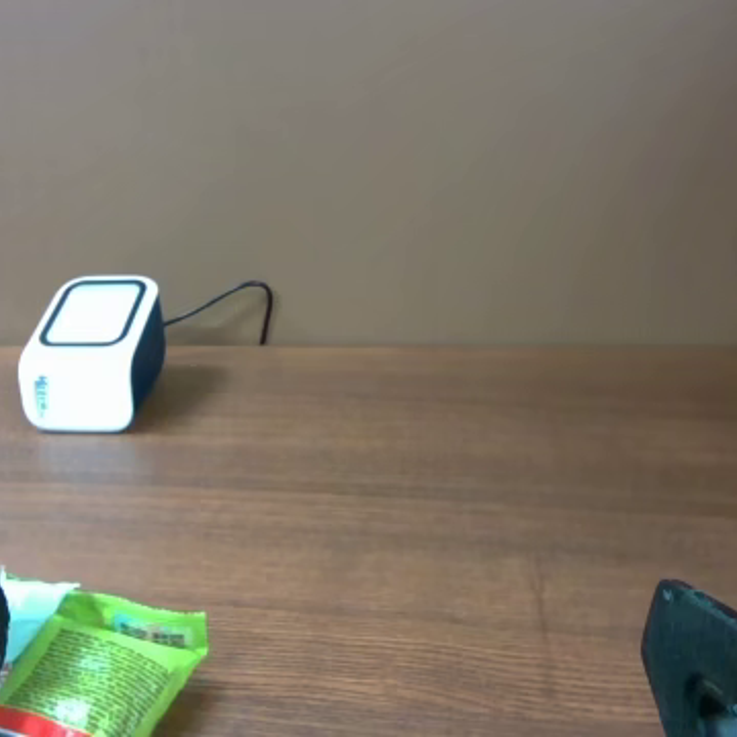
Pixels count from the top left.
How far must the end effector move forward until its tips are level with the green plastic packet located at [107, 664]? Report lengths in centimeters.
The green plastic packet located at [107, 664]: 11.9 centimeters.

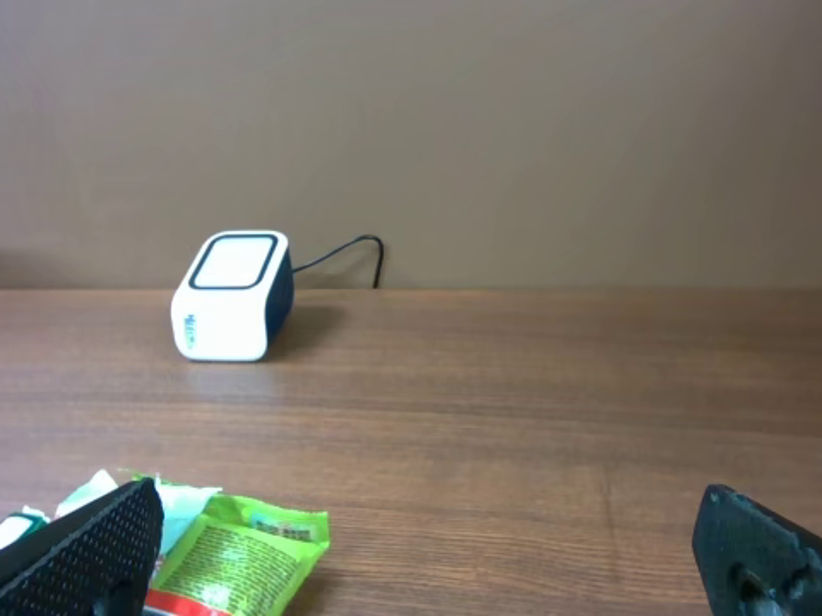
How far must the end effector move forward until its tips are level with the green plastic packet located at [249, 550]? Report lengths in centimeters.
The green plastic packet located at [249, 550]: 12.2 centimeters.

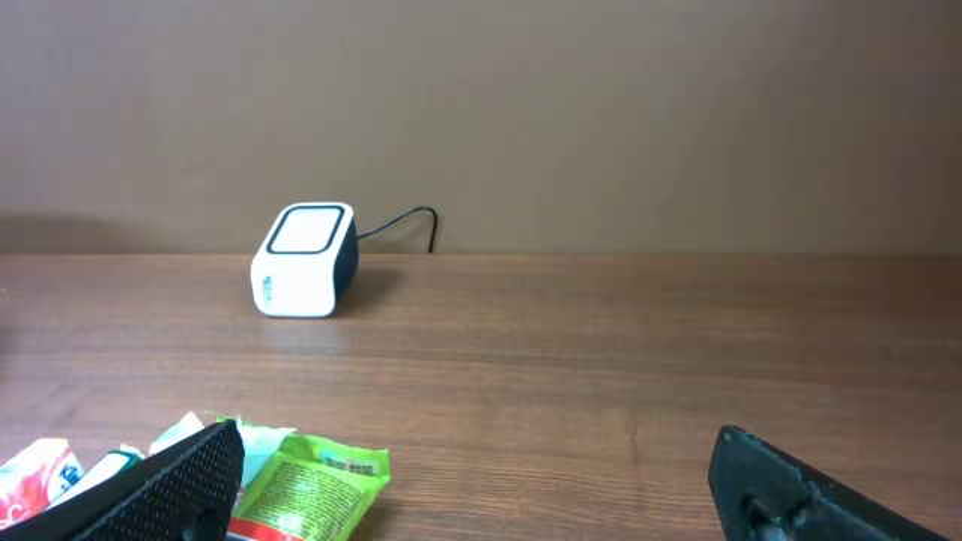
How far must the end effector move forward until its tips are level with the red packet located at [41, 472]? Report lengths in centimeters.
The red packet located at [41, 472]: 12.6 centimeters.

